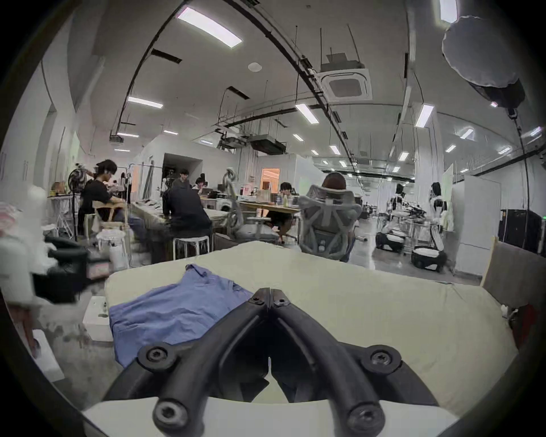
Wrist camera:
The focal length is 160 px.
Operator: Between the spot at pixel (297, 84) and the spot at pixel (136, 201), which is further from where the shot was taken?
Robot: That's the spot at pixel (297, 84).
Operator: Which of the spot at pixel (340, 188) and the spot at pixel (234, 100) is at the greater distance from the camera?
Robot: The spot at pixel (234, 100).
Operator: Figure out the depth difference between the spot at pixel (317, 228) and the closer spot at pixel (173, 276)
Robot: Just about 0.73 m.
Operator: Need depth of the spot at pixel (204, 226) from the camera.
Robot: Close to 1.39 m.
